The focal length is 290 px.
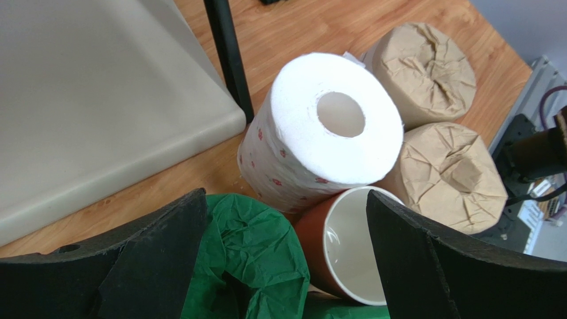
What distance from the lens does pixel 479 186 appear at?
0.235 meters

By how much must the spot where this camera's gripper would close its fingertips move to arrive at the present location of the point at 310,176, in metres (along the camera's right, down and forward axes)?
(0.016, -0.009, 0.045)

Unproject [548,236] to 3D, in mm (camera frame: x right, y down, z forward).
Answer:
(379, 108, 414)

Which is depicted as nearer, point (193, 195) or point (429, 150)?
point (193, 195)

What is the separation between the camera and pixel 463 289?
6.9 cm

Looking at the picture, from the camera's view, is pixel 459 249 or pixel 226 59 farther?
pixel 226 59

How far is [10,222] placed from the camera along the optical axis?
0.201 meters

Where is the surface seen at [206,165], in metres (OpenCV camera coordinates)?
(-0.079, 0.004, 0.280)

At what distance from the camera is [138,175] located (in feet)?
0.814

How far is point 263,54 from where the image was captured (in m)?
0.345

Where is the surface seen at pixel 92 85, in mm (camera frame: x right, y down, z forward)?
(-166, -66, 243)

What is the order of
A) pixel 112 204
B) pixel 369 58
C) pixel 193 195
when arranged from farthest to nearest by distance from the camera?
1. pixel 369 58
2. pixel 112 204
3. pixel 193 195

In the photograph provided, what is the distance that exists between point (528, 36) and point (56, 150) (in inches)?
30.79

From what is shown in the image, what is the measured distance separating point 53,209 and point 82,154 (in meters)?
0.046

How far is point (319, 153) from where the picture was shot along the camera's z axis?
7.57 inches

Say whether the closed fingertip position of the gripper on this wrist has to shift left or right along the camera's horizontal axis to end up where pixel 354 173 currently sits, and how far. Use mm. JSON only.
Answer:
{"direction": "right", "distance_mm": 46}

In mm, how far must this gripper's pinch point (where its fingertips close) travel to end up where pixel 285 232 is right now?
29

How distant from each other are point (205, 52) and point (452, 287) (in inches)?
12.53

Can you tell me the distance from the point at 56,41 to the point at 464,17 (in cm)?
62.0

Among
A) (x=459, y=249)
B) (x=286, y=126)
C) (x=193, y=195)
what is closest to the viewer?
(x=459, y=249)

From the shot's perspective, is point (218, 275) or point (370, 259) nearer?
point (218, 275)

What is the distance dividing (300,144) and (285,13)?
0.262 m

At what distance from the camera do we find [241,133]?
303 millimetres

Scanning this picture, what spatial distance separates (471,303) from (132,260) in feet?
0.285

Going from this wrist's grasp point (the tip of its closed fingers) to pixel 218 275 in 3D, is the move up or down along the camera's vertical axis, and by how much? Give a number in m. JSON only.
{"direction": "down", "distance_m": 0.040}

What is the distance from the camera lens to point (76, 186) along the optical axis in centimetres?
21.8

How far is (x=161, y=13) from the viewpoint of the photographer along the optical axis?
28.4 centimetres
